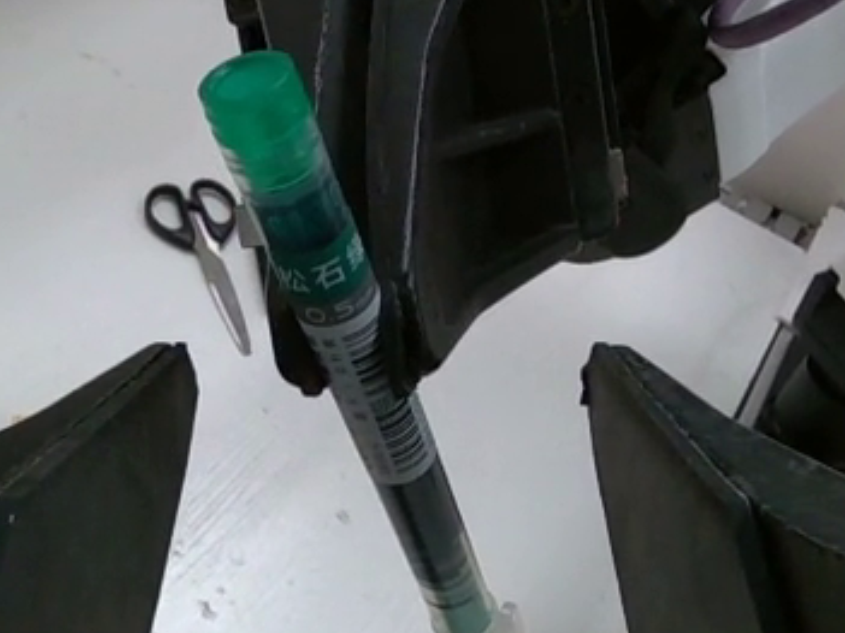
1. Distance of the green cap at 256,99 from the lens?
roughly 85 mm
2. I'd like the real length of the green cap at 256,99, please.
roughly 13 mm
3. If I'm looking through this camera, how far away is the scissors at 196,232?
roughly 644 mm
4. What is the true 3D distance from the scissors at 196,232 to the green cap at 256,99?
roughly 576 mm
